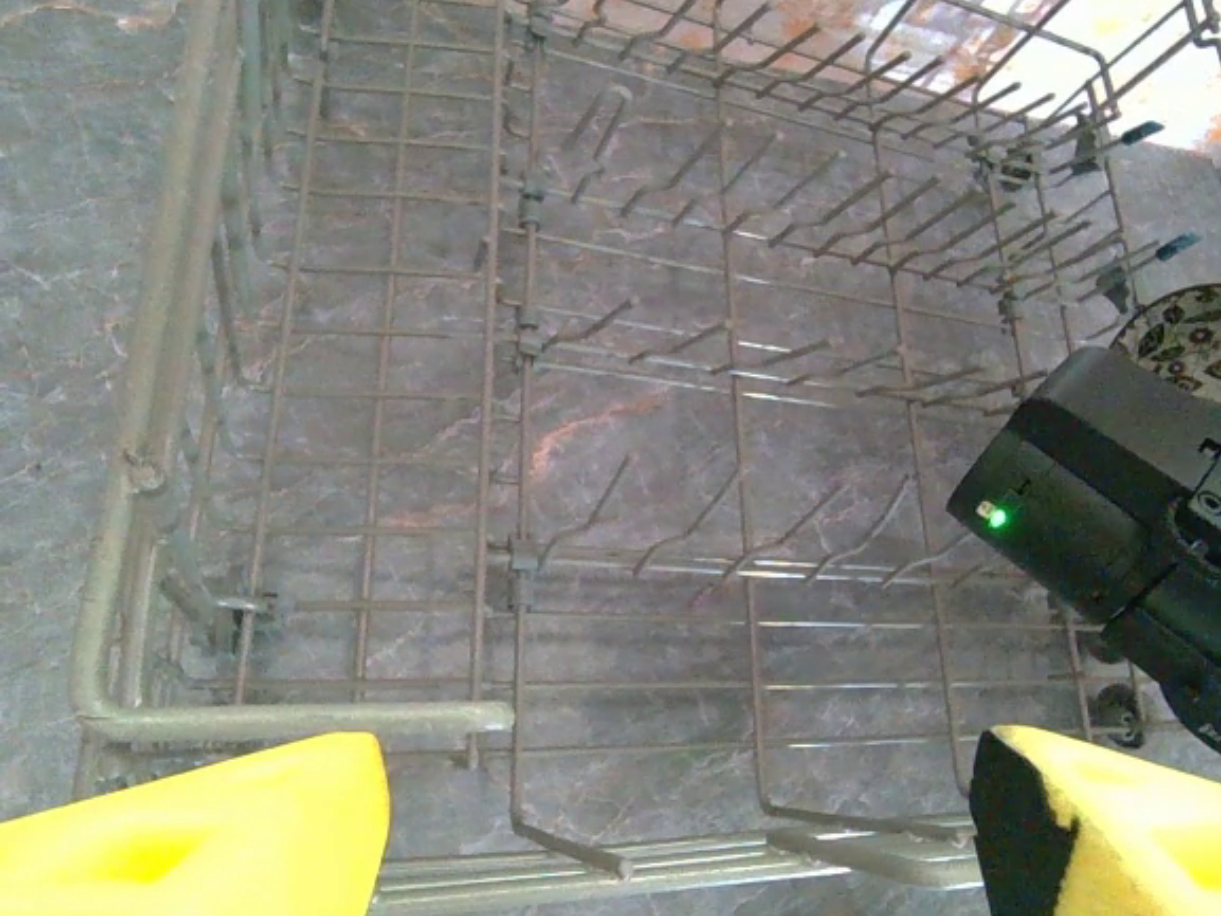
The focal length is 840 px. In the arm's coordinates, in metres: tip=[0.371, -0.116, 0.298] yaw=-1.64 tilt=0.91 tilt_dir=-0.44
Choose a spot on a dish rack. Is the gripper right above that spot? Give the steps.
Dish rack: at (595, 318)
Going straight down, the gripper lands at: (387, 786)
Error right in the image ≈ 0.079 m
Error up in the image ≈ 0.233 m
Image right, in the arm's axes = (cos(yaw), sin(yaw)) = (cos(-1.64), sin(-1.64)) = (-0.069, -0.998)
Image up, in the arm's axes = (-sin(yaw), cos(yaw)) = (0.998, -0.069)
Move = error right · image right + error up · image up = 0.079 · (-0.069, -0.998) + 0.233 · (0.998, -0.069) = (0.227, -0.095) m
Goal = tip + move = (0.371, -0.116) + (0.227, -0.095) = (0.598, -0.211) m
Distance to move = √(0.227² + (-0.095)²) = 0.246 m
Lined up (within 0.02 m)? 0.246 ≥ 0.02, so no
